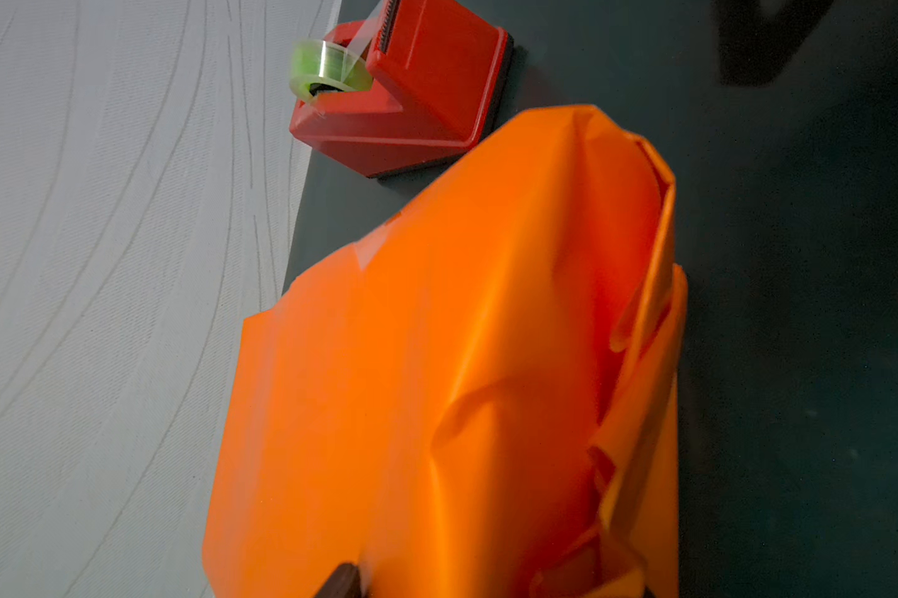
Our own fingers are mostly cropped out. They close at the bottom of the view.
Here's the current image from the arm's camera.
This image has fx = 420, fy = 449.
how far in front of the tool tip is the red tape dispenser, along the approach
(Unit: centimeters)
About 17.9 centimetres.
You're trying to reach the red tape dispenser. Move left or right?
Left.
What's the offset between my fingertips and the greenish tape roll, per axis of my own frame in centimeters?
Left: 8.7 centimetres, then up: 11.6 centimetres, then forward: 22.2 centimetres.
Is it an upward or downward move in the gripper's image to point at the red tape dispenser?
Up.
